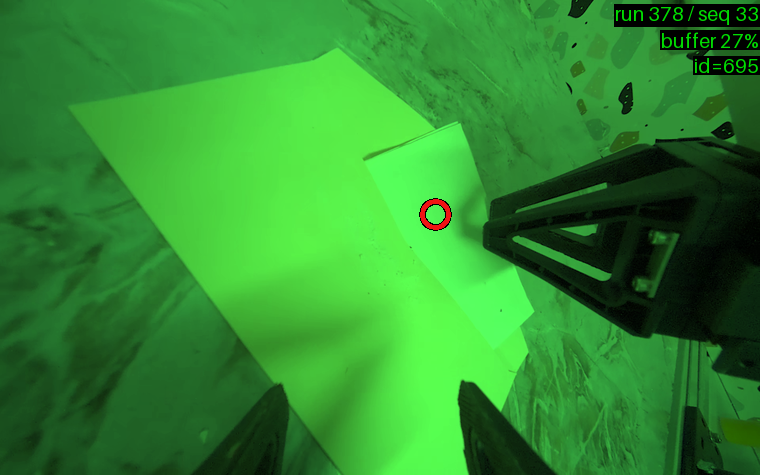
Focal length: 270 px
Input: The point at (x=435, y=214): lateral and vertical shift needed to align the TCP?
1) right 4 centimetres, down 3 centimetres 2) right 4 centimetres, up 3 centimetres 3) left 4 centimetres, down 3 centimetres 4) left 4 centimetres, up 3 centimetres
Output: 2)
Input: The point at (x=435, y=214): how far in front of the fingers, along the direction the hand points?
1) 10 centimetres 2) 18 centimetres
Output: 1)
